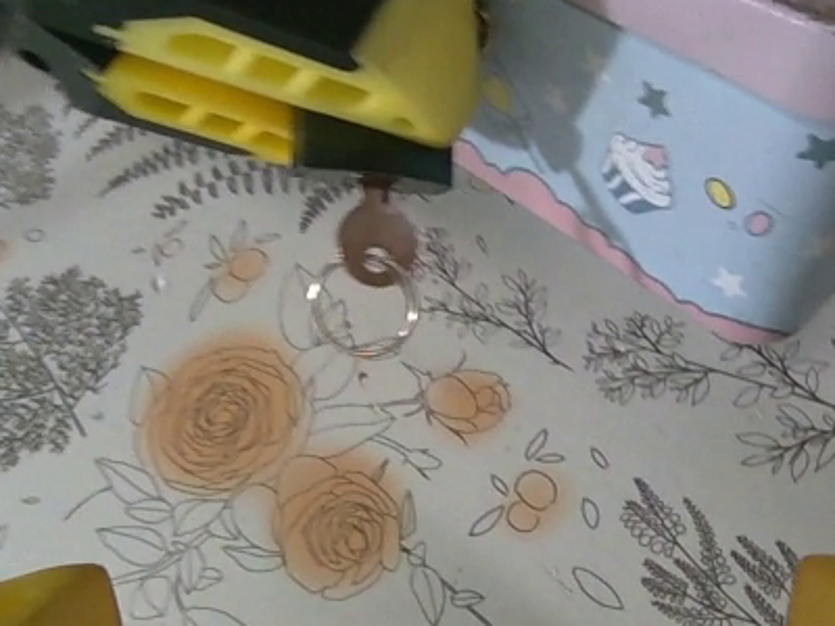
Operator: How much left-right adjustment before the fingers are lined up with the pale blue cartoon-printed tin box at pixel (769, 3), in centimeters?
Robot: right by 4.6
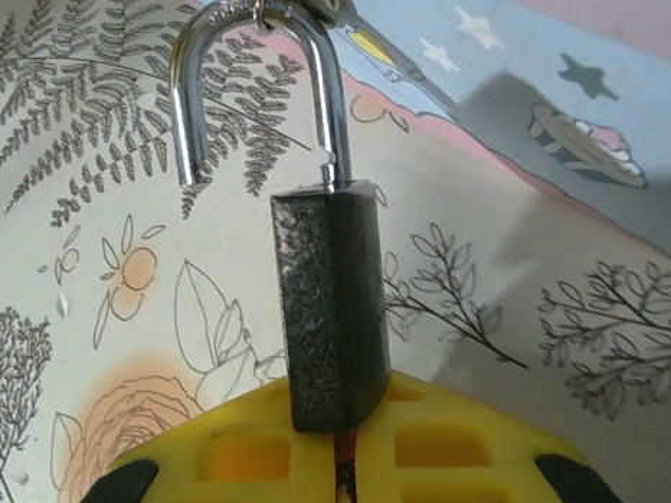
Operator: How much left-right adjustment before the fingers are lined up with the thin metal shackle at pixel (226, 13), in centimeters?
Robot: left by 1.7
